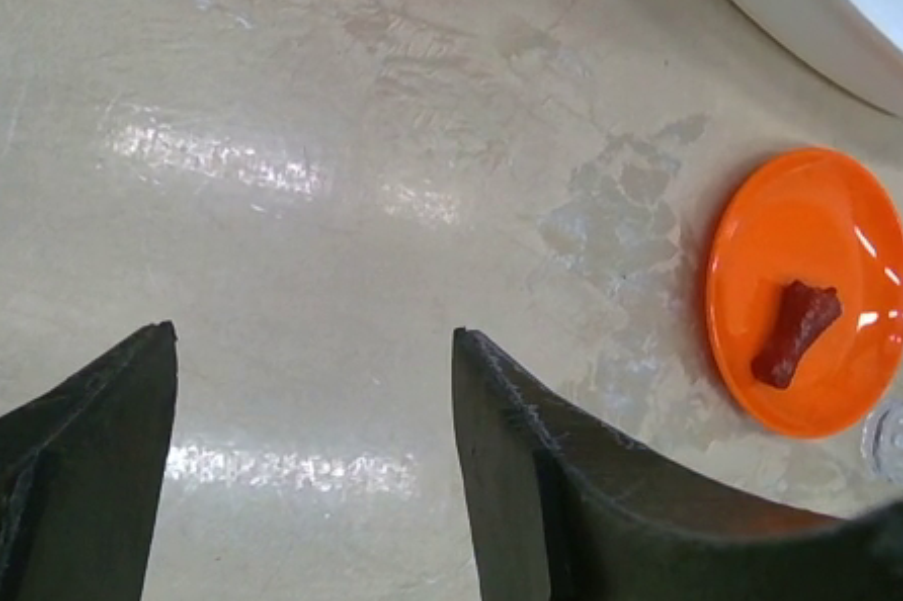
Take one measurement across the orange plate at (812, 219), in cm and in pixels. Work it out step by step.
Actual size ≈ 15.0 cm
Opposite edges: (808, 150), (808, 436)
Size in the image = 436 - 150 = 286 px
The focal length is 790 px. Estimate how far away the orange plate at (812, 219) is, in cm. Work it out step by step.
Distance = focal length * actual size / size in the image = 790 * 15.0 / 286 = 41.4 cm
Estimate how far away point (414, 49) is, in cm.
34.3
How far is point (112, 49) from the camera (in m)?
0.296
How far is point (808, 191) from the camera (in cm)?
41.8
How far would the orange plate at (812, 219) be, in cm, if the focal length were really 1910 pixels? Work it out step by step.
Distance = focal length * actual size / size in the image = 1910 * 15.0 / 286 = 100.2 cm
